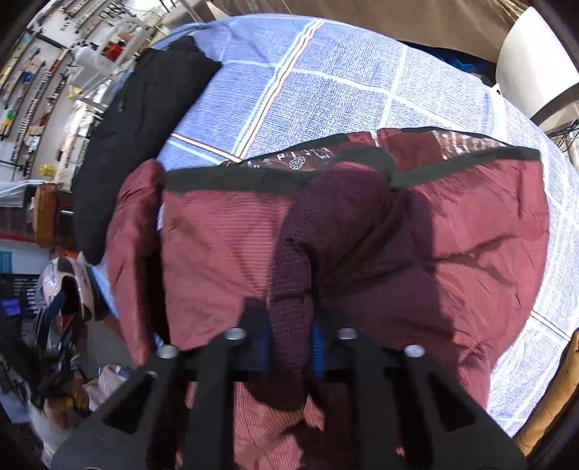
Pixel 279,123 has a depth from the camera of 25.5 centimeters.
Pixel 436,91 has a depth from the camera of 19.2 centimeters.
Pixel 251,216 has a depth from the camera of 11.8 centimeters.
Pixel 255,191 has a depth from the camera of 12.7 centimeters.
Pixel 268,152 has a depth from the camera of 25.6 centimeters.
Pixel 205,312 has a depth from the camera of 11.3 centimeters.
